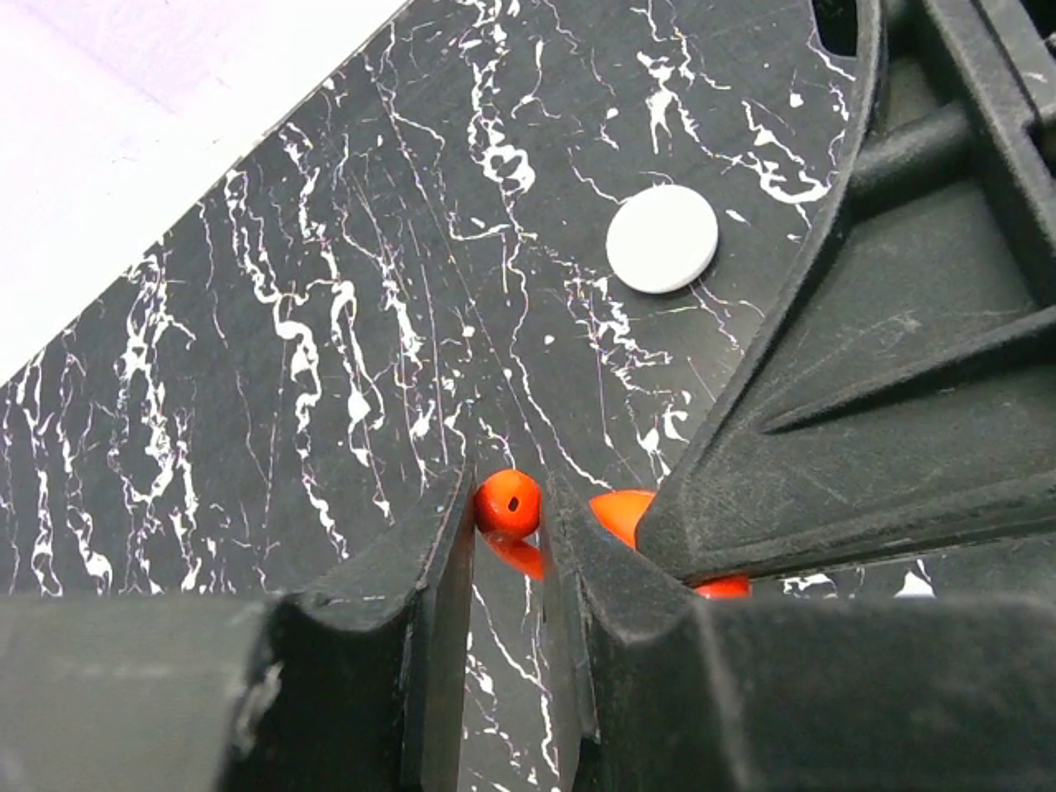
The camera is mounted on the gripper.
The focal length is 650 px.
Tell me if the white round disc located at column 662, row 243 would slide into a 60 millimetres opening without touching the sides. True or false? true
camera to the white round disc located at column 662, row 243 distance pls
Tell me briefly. It's about 284 millimetres away.
